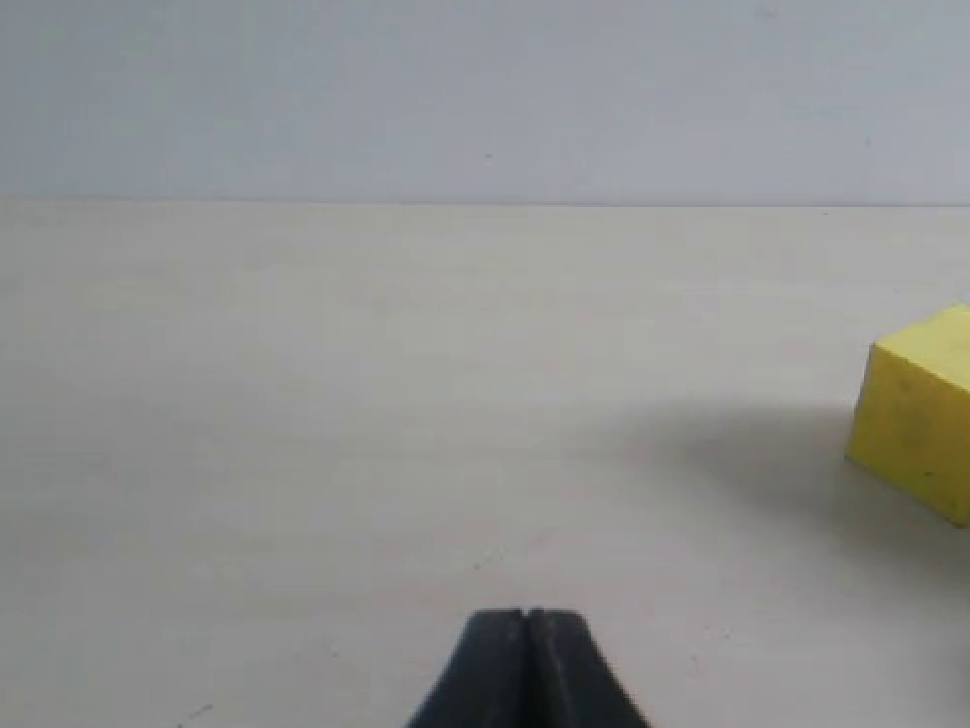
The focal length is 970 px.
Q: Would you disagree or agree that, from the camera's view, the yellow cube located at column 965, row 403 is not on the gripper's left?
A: agree
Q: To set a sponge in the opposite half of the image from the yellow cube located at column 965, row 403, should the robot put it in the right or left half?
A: left
